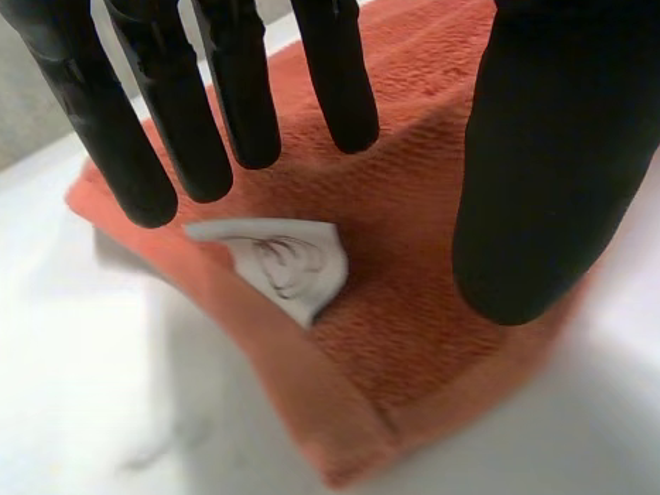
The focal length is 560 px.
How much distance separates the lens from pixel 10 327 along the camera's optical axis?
0.266 m

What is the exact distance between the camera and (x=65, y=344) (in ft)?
0.739

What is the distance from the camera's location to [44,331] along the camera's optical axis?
0.245m

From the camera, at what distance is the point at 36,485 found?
162mm

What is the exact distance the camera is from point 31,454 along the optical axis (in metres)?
0.176

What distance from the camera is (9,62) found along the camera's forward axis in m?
0.584

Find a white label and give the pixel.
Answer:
[281,266]

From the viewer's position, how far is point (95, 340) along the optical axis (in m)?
0.218

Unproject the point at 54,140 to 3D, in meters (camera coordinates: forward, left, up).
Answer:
(0.628, 0.315, 0.122)

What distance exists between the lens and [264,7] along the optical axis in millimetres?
637

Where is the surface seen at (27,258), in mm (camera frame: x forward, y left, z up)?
(340, 188, -7)

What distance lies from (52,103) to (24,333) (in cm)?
44.4
